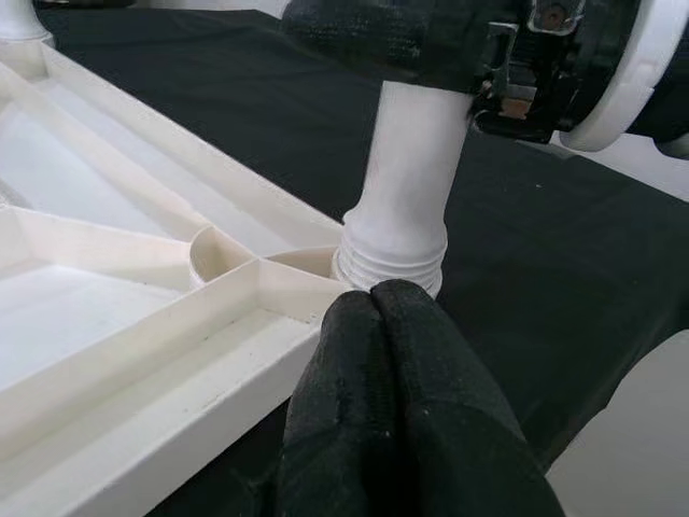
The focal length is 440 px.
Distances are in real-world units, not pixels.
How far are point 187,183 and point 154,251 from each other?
0.304 ft

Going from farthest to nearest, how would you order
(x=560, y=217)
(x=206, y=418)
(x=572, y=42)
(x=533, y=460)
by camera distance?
(x=560, y=217), (x=206, y=418), (x=572, y=42), (x=533, y=460)

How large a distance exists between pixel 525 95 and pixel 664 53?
1.44 inches

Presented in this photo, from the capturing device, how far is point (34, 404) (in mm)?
176

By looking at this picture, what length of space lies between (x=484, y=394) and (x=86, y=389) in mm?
184

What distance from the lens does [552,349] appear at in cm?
27.0

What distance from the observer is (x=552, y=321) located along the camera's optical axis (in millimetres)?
289

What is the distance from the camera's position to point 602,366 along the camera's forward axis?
267mm

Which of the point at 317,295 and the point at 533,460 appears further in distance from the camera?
the point at 317,295

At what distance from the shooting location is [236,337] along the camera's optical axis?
0.22 meters

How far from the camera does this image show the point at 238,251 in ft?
0.80

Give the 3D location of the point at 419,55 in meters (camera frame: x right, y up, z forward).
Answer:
(0.023, 0.065, 0.138)

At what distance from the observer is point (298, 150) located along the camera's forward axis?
1.404ft

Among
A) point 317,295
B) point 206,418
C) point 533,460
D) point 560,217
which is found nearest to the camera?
point 533,460

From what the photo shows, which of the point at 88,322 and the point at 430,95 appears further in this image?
the point at 88,322

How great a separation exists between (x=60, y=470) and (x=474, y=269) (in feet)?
0.86

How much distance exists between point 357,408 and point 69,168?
1.194 ft

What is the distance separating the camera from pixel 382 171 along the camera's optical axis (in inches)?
7.90

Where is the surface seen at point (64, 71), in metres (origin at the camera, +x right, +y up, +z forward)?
(-0.295, 0.195, 0.451)

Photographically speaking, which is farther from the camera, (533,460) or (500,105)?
(500,105)

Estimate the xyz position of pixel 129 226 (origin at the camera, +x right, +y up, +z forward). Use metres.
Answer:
(-0.145, 0.021, 0.289)

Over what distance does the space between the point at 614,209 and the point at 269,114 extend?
1.240 ft

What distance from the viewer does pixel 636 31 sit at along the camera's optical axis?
0.401ft
